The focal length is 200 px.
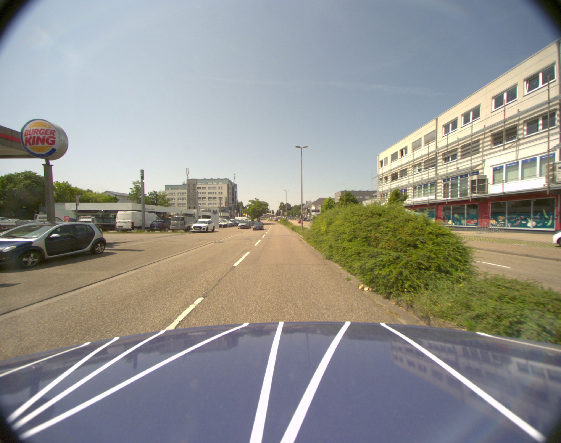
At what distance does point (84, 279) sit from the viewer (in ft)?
19.8

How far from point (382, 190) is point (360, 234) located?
3644 cm

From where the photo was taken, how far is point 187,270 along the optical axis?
23.1 feet

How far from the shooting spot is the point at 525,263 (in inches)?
309

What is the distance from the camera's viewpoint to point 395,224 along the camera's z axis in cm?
466

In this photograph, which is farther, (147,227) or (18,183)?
(18,183)

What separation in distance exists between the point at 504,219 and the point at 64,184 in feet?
338

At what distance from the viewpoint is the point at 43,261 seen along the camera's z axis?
6859mm

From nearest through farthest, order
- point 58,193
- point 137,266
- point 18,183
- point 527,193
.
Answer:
point 137,266 < point 527,193 < point 18,183 < point 58,193

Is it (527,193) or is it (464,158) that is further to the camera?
(464,158)

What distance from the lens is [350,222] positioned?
580 centimetres

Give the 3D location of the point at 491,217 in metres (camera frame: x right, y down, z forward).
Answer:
(19.83, -0.55, 18.62)

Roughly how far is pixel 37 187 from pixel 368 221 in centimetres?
8963

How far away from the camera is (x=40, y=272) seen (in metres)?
6.60

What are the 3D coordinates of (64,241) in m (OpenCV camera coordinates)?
(-8.28, 0.69, 7.50)

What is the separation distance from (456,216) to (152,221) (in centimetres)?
3695

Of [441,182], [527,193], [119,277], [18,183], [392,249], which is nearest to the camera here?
[392,249]

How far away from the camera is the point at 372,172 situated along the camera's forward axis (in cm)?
3880

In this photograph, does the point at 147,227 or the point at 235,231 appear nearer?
the point at 147,227

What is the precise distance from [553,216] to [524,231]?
2.09 meters

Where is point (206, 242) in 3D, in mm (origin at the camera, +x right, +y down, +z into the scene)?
(-5920, 1509, 15515)

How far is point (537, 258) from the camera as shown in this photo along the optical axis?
837 cm

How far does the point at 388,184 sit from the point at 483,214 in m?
17.6
